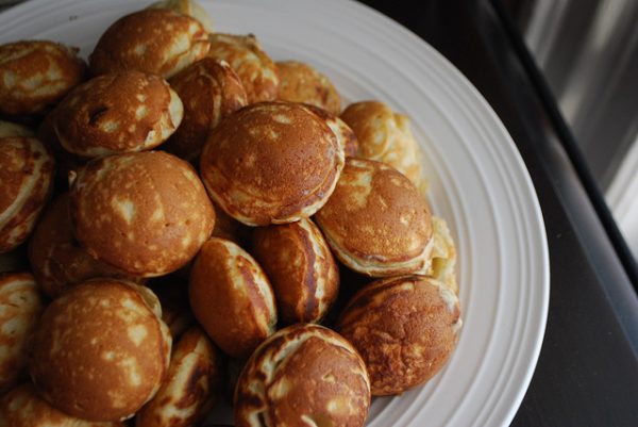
[request] For this image, determine the depth of the golden brown pancake ball at 140,212. Reply in plain English.
[reply] That's 0.297 meters.
[request] From where the camera stands, is the spot at pixel 453,125 or the spot at pixel 368,300 closer? Reply in plain English.
[reply] The spot at pixel 368,300 sits closer.
[request] Could you estimate how far the spot at pixel 104,148 is from the camera? Reply in plain English.
[reply] Roughly 0.313 meters from the viewpoint.
[request] Distance from camera to the spot at pixel 248,276: does it exceed 0.54 meters? Answer yes or no.
[reply] No
